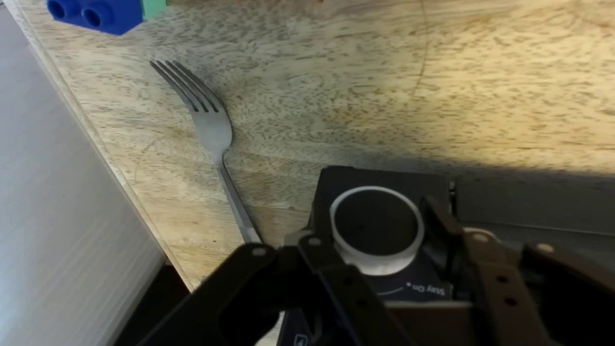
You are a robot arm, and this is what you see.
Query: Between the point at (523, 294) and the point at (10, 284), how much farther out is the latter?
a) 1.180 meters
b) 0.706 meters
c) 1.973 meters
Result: a
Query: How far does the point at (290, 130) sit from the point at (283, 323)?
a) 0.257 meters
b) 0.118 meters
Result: b
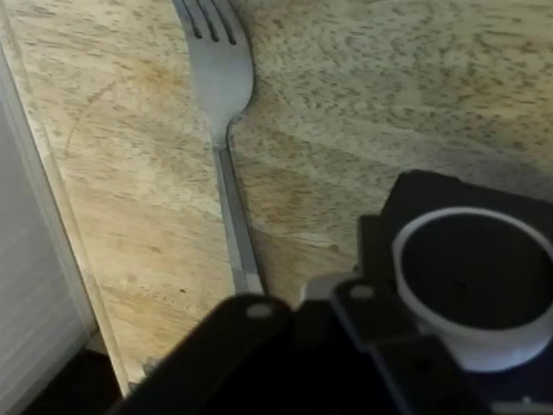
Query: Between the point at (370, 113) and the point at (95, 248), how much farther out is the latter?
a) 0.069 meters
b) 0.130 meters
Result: b
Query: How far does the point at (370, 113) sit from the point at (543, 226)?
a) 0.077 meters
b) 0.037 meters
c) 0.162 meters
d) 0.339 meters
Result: a
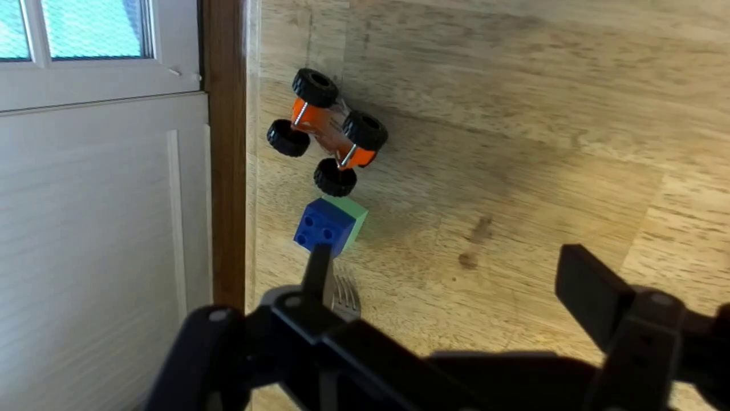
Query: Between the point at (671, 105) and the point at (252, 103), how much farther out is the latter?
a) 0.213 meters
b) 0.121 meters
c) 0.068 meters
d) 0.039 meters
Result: b
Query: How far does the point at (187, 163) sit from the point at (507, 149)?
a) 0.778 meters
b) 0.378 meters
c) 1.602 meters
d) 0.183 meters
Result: c
